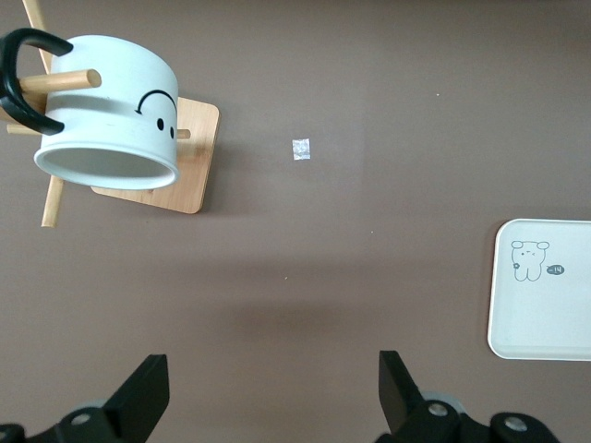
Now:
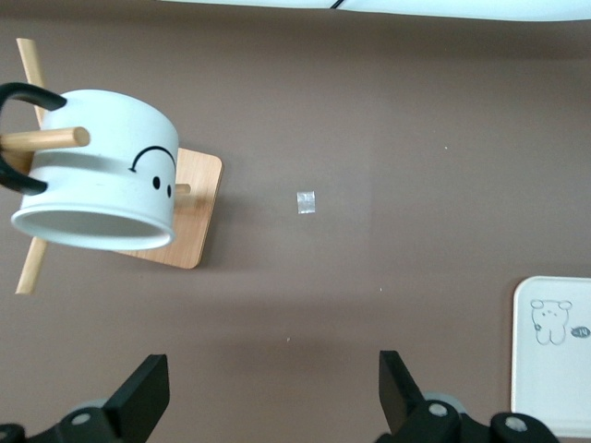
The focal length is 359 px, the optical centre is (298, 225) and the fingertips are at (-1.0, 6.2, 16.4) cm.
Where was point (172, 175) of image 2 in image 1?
[174, 117]
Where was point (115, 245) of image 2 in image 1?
[125, 184]
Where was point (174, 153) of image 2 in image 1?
[175, 98]
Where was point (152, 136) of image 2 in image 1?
[154, 80]
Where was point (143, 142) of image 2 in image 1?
[146, 86]
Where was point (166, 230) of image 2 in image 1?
[171, 168]
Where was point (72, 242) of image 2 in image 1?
[86, 181]
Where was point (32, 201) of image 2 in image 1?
[51, 140]
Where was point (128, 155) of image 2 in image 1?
[134, 98]
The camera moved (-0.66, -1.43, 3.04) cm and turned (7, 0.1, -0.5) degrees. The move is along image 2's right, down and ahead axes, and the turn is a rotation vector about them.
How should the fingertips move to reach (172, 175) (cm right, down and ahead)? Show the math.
Same point in image 1: (174, 117)
Lens distortion: small
With the camera's turn undone = (174, 117) rotated by (-7, -0.1, 0.5) degrees = (178, 162)
Disparity in y = 162 − 175 = -13 px
Pixels from centre = 162 − 225 = -63 px
Depth = (focal length × move down − pixels from centre × move ahead) / disparity = (359 × (-1.43) − (-63) × 3.04) / (-13) = (-513.37 − (-191.52)) / (-13) = -321.85 / (-13) = 24.8 cm
Right of the camera = (x − centre x) × depth / focal length = (172 − 298) × 24.8 / 359 = -8.7 cm
Down from the camera = (y − centre y) × depth / focal length = (175 − 225) × 24.8 / 359 = -3.5 cm
Offset = (right, down, depth) − fingertips = (-8.7, -3.5, 24.8) − (-1.0, 6.2, 16.4) = (-7.7, -9.7, 8.4) cm
Between the fingers? no
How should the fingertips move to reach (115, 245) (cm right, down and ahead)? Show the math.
Same point in image 1: (125, 184)
Lens distortion: small
With the camera's turn undone = (125, 184) rotated by (-7, -0.1, 0.5) degrees = (126, 227)
Disparity in y = 227 − 245 = -18 px
Pixels from centre = 227 − 225 = 2 px
Depth = (focal length × move down − pixels from centre × move ahead) / disparity = (359 × (-1.43) − 2 × 3.04) / (-18) = (-513.37 − 6.08) / (-18) = -519.45 / (-18) = 28.9 cm
Right of the camera = (x − centre x) × depth / focal length = (115 − 298) × 28.9 / 359 = -14.7 cm
Down from the camera = (y − centre y) × depth / focal length = (245 − 225) × 28.9 / 359 = 1.6 cm
Offset = (right, down, depth) − fingertips = (-14.7, 1.6, 28.9) − (-1.0, 6.2, 16.4) = (-13.7, -4.6, 12.5) cm
Between the fingers? no
